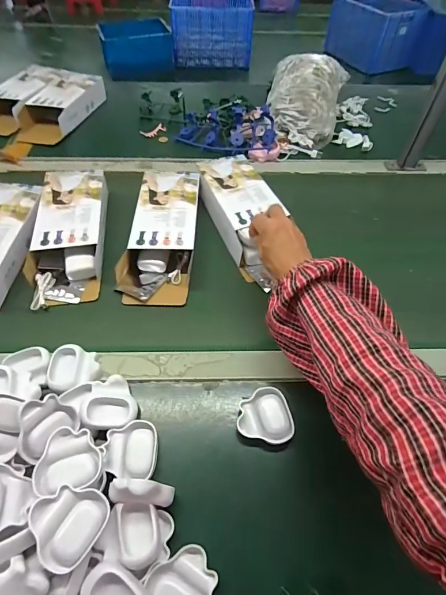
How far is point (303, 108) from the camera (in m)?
0.77
